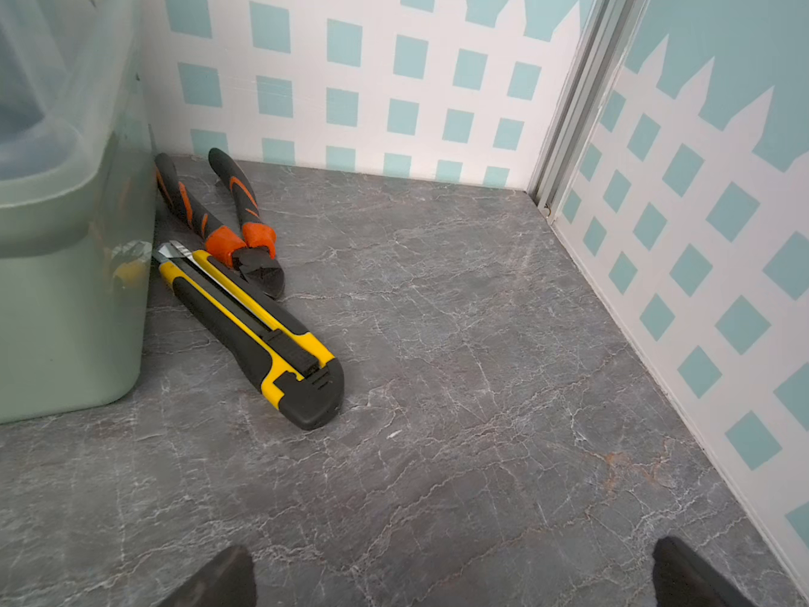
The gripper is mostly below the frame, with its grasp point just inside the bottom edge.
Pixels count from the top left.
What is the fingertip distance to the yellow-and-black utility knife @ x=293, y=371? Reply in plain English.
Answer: The yellow-and-black utility knife @ x=293, y=371 sits 0.14 m from the gripper's fingertips.
